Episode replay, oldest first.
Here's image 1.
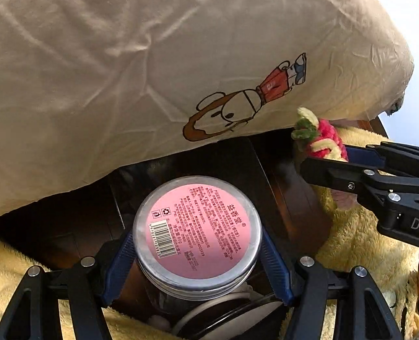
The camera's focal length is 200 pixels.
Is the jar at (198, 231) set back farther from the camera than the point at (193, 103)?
No.

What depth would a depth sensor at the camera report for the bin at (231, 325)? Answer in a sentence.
The distance between the camera and the bin at (231, 325) comes out to 9.0 inches.

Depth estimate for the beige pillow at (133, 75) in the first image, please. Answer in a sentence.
The distance between the camera and the beige pillow at (133, 75) in the first image comes out to 3.3 inches.

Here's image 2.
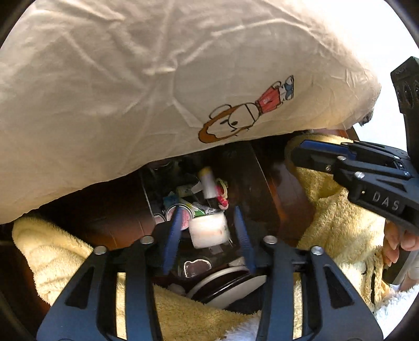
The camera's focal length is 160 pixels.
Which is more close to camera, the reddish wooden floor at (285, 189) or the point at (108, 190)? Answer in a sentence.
Of the reddish wooden floor at (285, 189) and the point at (108, 190), nearest the camera position is the point at (108, 190).

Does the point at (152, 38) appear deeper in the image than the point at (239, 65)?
No.

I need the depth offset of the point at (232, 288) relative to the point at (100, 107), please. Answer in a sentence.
Taking the point at (100, 107) as the reference, the point at (232, 288) is farther away by 6.3 inches.

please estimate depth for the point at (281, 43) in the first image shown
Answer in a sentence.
The estimated depth of the point at (281, 43) in the first image shown from the camera is 4.1 inches.

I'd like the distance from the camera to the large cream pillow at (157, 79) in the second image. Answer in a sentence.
The range from the camera to the large cream pillow at (157, 79) in the second image is 3.2 inches.

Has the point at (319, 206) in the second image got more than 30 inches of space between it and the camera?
No.

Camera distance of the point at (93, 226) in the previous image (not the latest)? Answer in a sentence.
The point at (93, 226) in the previous image (not the latest) sits 13.0 inches from the camera.

